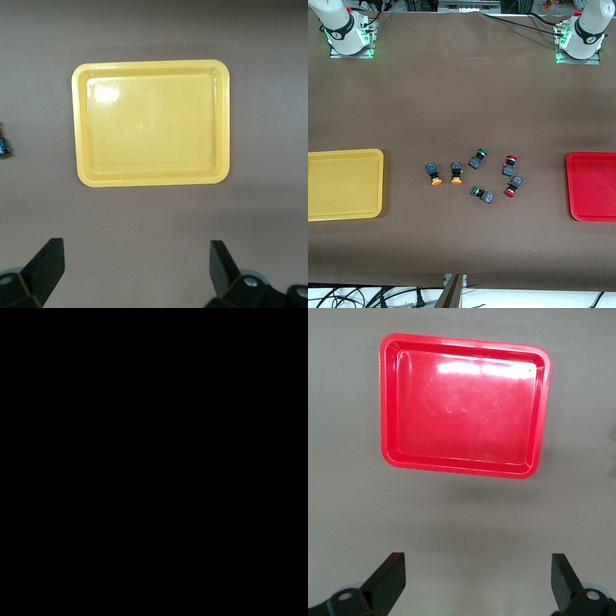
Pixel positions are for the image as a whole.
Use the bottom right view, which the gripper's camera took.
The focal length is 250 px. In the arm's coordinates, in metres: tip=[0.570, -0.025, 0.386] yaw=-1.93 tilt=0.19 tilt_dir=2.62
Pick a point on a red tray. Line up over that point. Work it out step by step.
Red tray: pixel (389, 397)
Going straight down, the gripper lands at: (495, 443)
Gap right in the image: about -0.213 m
Gap up in the image: about 0.103 m
Image right, in the arm's axes = (cos(yaw), sin(yaw)) = (cos(-1.93), sin(-1.93)) = (-0.352, -0.936)
Image up, in the arm's axes = (-sin(yaw), cos(yaw)) = (0.936, -0.352)
Move = gap right * image right + gap up * image up = -0.213 * (-0.352, -0.936) + 0.103 * (0.936, -0.352) = (0.171, 0.163) m
Goal = tip + move = (0.570, -0.025) + (0.171, 0.163) = (0.741, 0.138) m
Distance to move = sqrt(0.171^2 + 0.163^2) = 0.236 m
Lined up to begin with (within 0.02 m)? 0.236 >= 0.02, so no
